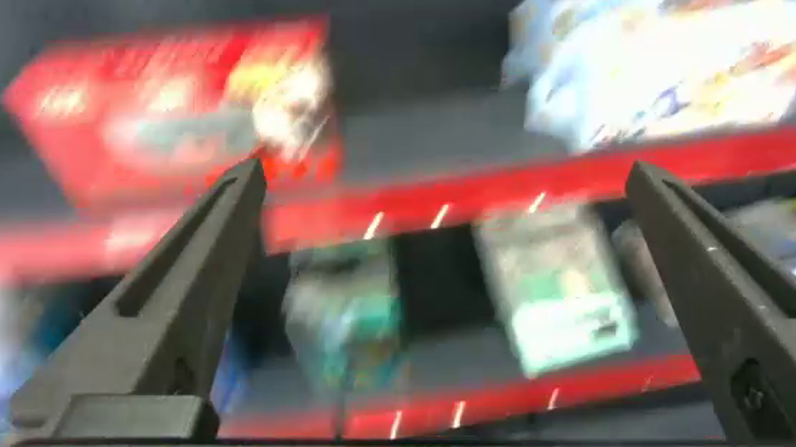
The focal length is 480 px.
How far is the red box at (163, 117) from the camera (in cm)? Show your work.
True size ≈ 24.2 cm
Opposite edges: (25, 132), (329, 100)
Size in pixels = √((329 − 25)² + (132 − 100)²) = 306 px
Distance from the camera = focal length × true size ÷ size in pixels = 480 × 24.2 ÷ 306 = 38.0 cm
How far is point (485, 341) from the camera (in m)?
0.750
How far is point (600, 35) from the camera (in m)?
0.406
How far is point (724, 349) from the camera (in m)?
0.091
